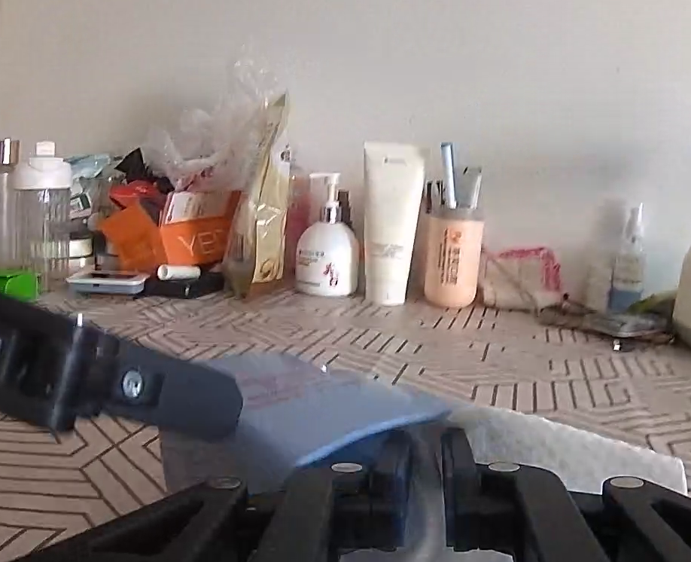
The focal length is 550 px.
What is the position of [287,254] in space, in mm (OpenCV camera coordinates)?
(-71, -33, 689)

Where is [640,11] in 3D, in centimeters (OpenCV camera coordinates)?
(36.7, -36.1, 59.6)

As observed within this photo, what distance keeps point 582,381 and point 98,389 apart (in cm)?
37.5

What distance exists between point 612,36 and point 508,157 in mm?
218

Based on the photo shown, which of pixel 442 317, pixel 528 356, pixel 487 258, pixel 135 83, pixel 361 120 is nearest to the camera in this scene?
pixel 528 356

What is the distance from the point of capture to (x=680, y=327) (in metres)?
0.494

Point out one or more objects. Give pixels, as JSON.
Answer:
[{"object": "white paper towel", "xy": [583, 453]}]

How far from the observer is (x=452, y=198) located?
60.2 centimetres

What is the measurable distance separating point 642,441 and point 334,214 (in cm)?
45.3

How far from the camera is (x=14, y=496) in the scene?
20.6cm

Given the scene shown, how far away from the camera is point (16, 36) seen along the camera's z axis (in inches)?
37.42

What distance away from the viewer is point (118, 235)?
0.634 meters

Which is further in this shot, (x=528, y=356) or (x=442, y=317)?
(x=442, y=317)

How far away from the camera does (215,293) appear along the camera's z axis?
25.10 inches

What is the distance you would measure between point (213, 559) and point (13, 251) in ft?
2.201

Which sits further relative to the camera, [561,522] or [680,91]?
[680,91]

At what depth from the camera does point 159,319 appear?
20.02 inches

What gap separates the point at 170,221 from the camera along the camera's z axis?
2.074 feet
